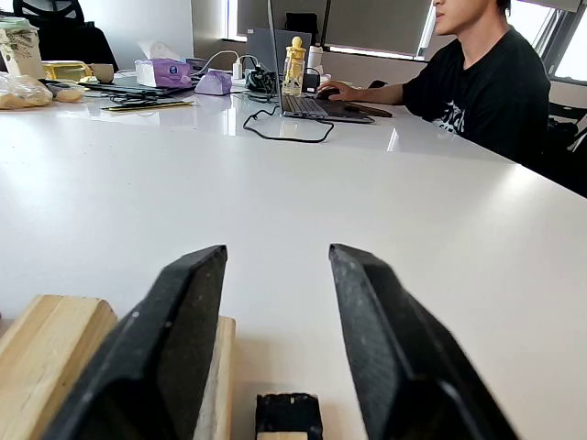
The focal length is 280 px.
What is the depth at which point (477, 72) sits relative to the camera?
29.76 inches

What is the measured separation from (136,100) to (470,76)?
2.868ft

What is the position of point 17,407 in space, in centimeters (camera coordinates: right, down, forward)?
(-8.9, 5.7, 8.9)

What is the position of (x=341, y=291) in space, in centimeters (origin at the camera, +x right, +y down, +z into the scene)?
(1.7, 1.8, 8.9)

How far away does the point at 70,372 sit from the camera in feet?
0.342

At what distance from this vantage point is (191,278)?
0.071 metres

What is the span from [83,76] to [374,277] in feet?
3.232

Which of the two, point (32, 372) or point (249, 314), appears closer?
point (32, 372)

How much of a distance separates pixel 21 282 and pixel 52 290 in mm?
22

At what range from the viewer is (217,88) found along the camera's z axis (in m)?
0.818

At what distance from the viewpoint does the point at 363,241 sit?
9.74 inches

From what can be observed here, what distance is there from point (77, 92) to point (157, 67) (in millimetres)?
212

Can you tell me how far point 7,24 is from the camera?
1.735ft

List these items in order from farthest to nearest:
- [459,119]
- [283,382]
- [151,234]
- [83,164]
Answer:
[459,119]
[83,164]
[151,234]
[283,382]

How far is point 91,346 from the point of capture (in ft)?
0.389

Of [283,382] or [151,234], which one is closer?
[283,382]

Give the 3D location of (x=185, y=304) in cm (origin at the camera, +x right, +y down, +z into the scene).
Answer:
(-2.4, 1.6, 6.5)

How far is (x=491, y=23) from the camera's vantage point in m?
0.730

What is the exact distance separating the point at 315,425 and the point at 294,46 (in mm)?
1039

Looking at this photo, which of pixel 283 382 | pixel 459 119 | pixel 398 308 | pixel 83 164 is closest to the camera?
pixel 398 308

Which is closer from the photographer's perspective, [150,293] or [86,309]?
[150,293]

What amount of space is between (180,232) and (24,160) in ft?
0.772

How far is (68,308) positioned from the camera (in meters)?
0.125
